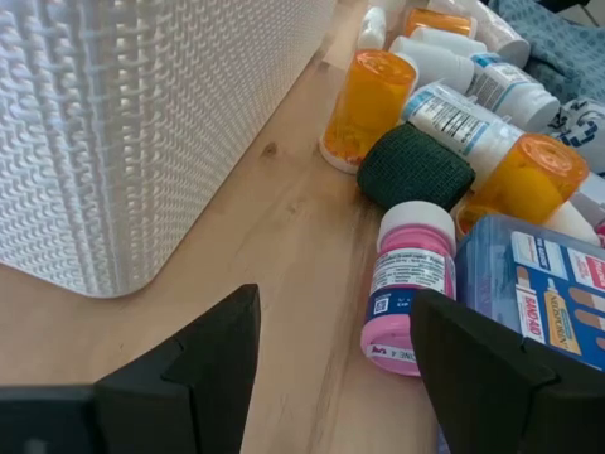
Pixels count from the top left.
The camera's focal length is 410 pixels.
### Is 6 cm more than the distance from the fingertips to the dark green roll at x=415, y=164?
No.

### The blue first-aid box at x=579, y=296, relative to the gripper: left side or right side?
Right.

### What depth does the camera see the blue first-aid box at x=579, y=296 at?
17.8 cm.

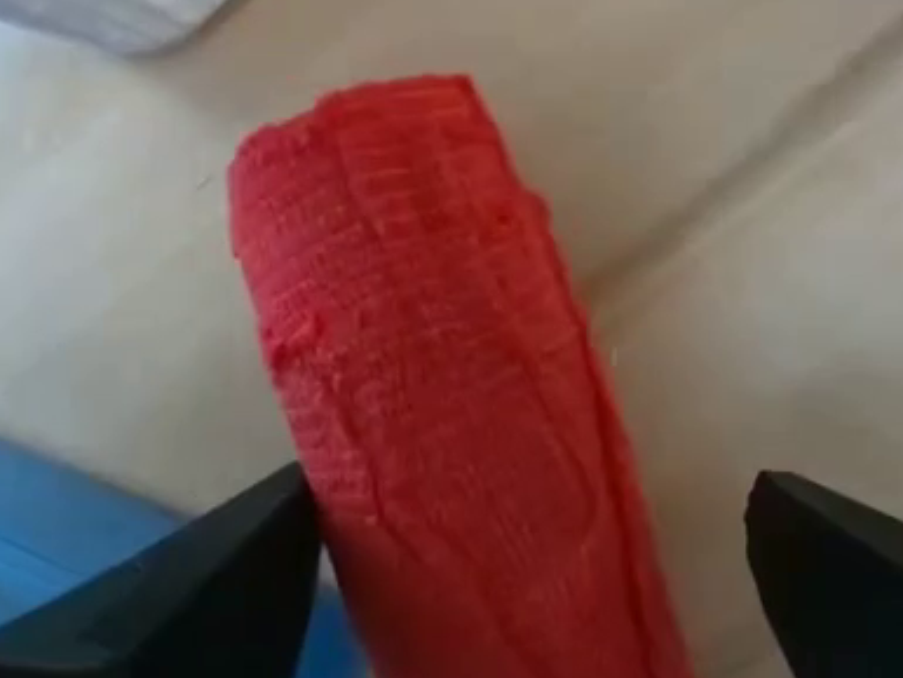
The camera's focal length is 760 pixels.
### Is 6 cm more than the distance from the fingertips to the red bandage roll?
Yes.

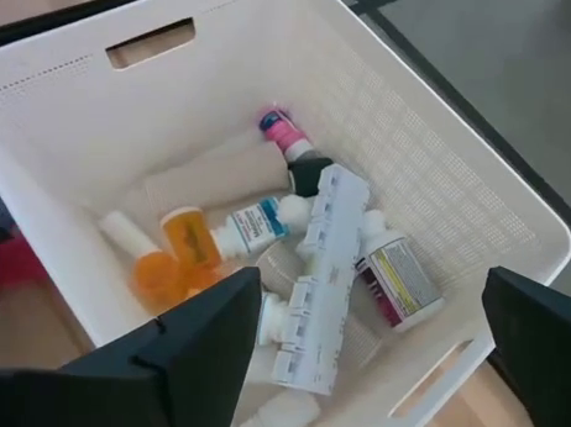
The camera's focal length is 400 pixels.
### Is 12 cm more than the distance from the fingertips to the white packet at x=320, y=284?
No.

